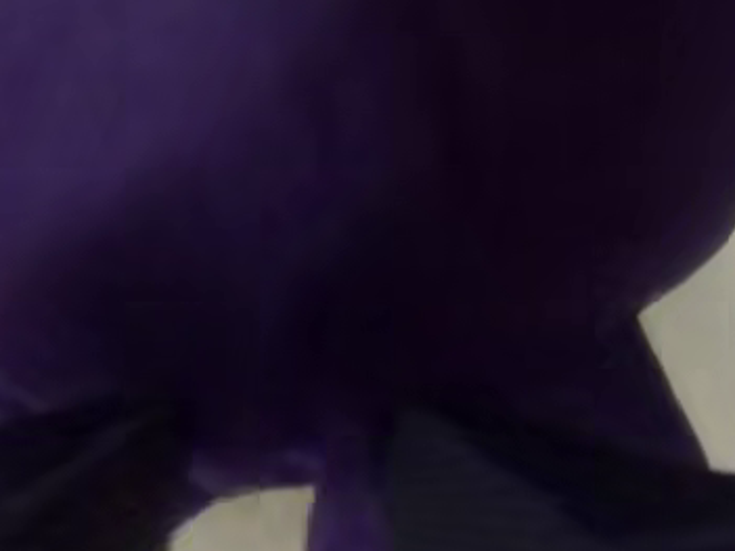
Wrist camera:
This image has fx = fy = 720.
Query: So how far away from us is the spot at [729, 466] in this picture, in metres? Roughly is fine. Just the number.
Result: 0.25
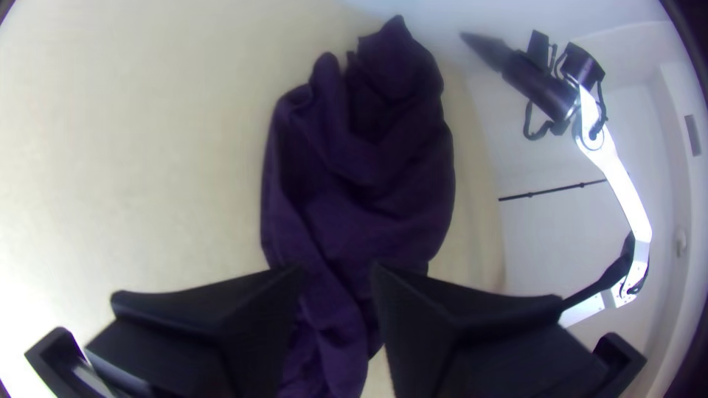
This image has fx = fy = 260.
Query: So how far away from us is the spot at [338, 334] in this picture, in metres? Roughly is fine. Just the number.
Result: 0.21
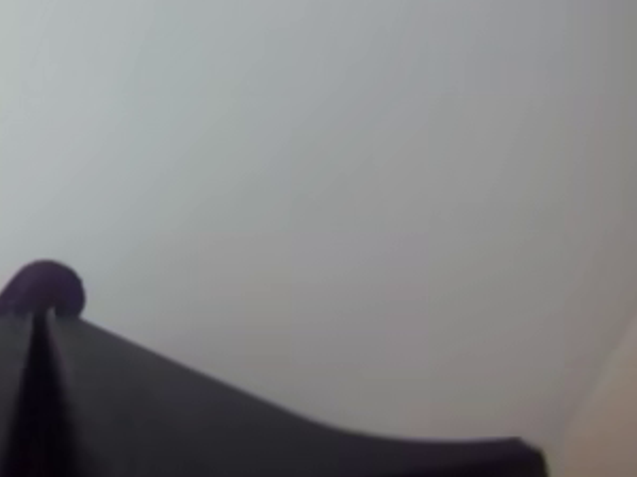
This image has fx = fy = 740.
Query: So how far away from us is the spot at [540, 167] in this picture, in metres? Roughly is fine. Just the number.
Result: 0.84
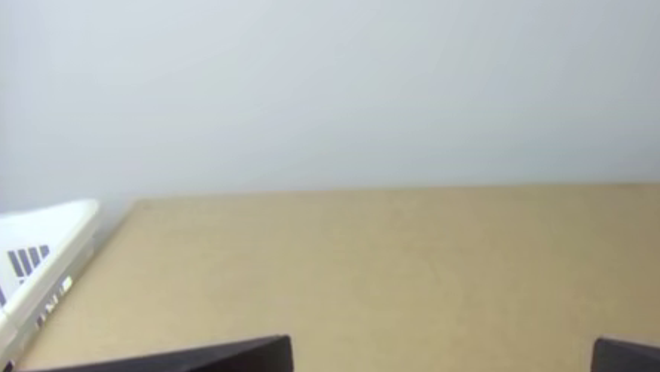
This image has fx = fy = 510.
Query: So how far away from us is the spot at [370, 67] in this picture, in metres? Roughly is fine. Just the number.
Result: 0.65
